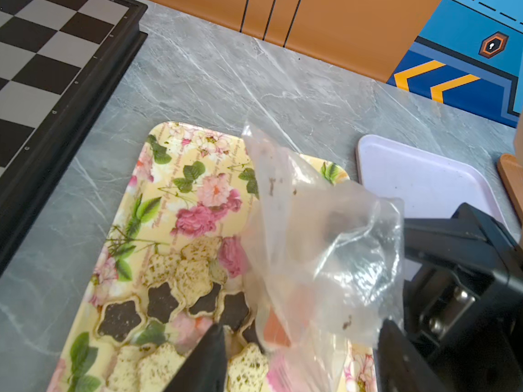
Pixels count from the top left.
<question>How far across, left or right, is the floral tray at (170, 189) from the jaws, in centimetres?</question>
<answer>12.1 left</answer>
<question>Distance the end effector must still advance to draw level with the floral tray at (170, 189), in centimetres? Just the number.</question>
<answer>17.5</answer>
